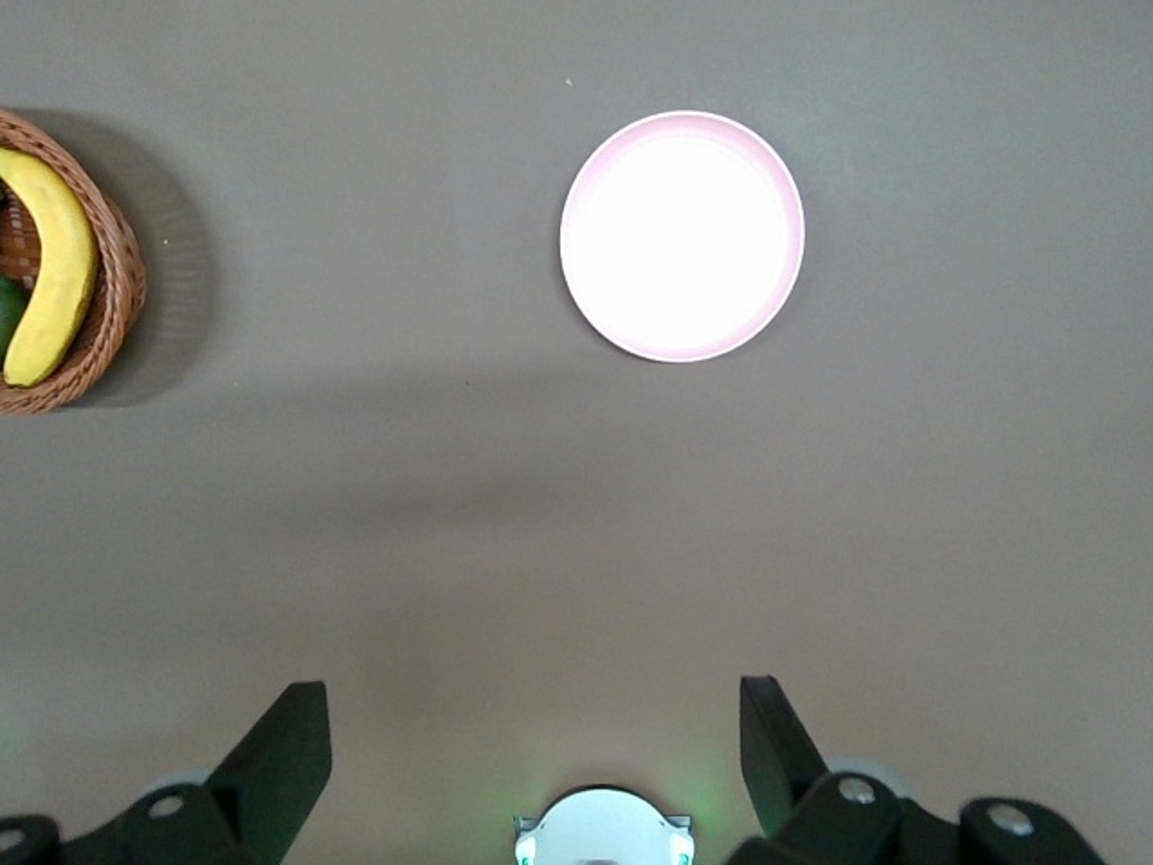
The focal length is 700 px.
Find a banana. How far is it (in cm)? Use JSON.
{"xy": [65, 280], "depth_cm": 55.2}
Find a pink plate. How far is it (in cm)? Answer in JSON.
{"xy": [681, 224], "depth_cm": 57.2}
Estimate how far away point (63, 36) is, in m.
0.57
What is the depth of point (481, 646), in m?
0.68
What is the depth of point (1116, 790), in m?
0.69
